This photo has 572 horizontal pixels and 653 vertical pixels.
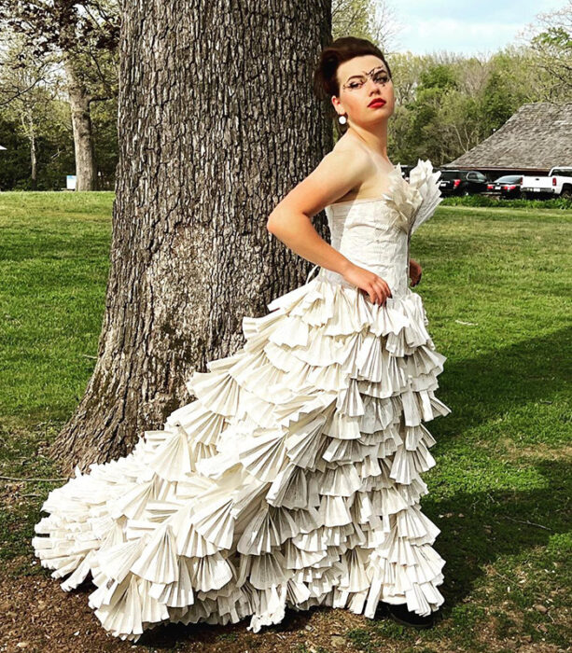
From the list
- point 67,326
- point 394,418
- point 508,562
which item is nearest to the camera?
point 394,418

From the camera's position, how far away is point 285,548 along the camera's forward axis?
9.92ft

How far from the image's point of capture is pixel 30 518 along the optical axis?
13.0ft

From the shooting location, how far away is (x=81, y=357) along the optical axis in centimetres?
683

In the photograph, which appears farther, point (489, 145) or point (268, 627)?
point (489, 145)

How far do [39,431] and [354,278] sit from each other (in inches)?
120

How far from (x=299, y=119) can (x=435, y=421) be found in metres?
2.75

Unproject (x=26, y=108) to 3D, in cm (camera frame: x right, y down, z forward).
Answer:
(-1146, -963, 3506)

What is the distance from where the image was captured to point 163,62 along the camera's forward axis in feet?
12.5

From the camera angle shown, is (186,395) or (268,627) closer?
(268,627)

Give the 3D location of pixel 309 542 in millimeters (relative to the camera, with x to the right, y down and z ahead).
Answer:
(87, 804, 2953)

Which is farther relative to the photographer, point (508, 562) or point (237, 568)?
point (508, 562)

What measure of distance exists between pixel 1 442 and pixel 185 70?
259 cm

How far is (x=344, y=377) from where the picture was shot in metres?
2.80

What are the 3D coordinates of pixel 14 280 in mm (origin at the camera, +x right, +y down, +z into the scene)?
(-3398, -578, 9930)

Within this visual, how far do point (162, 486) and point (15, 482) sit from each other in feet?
5.38

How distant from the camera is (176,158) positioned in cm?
382

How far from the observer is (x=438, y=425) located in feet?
18.5

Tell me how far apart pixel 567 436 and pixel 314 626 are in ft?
10.1

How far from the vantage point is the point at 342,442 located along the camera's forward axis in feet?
9.40

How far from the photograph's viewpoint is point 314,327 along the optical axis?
9.41ft

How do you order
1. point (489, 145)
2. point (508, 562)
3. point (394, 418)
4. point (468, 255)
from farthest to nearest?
1. point (489, 145)
2. point (468, 255)
3. point (508, 562)
4. point (394, 418)

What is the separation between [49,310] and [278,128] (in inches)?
215
